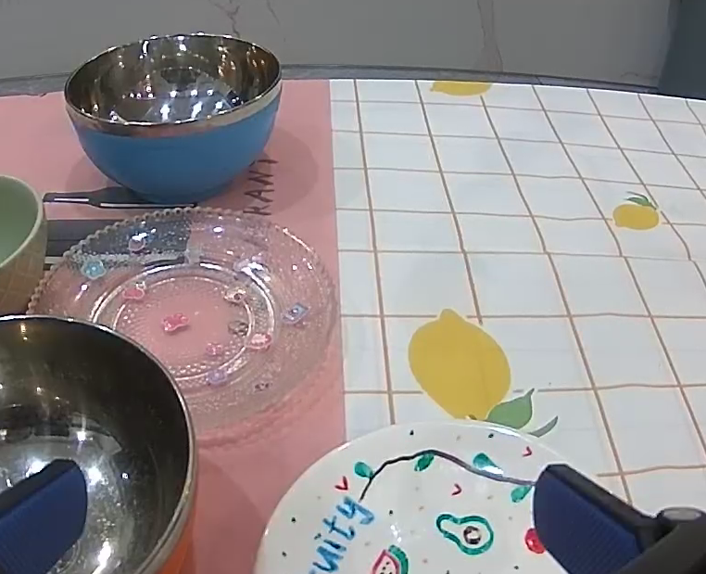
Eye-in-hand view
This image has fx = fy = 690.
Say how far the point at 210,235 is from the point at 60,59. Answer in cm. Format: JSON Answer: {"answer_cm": 129.0}
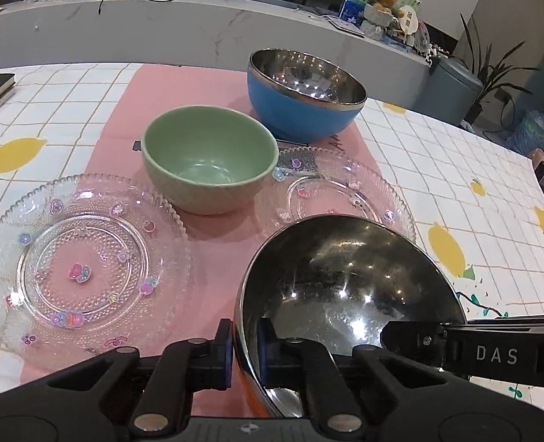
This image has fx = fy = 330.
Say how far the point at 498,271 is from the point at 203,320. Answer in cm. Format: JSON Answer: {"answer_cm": 32.5}
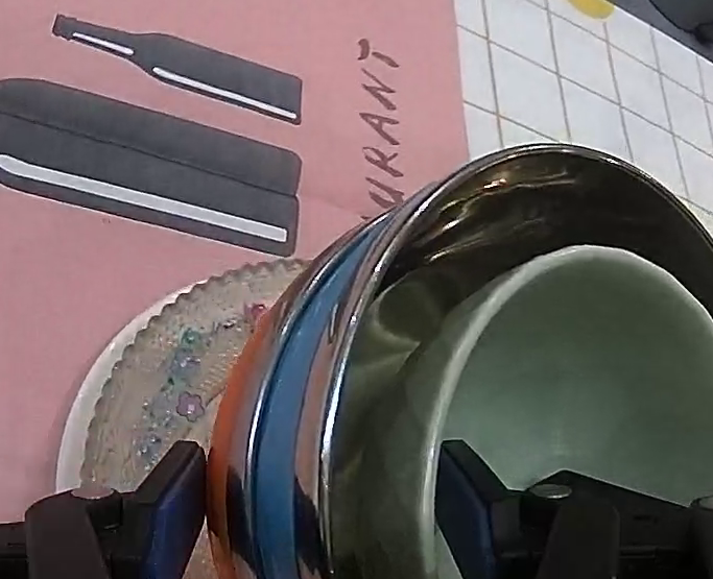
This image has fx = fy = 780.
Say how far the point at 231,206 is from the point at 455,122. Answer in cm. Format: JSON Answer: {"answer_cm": 12.5}
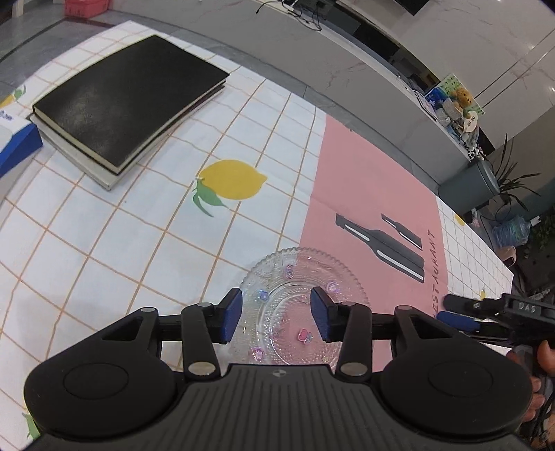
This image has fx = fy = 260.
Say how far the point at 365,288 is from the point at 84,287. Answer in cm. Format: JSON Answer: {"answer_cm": 27.3}
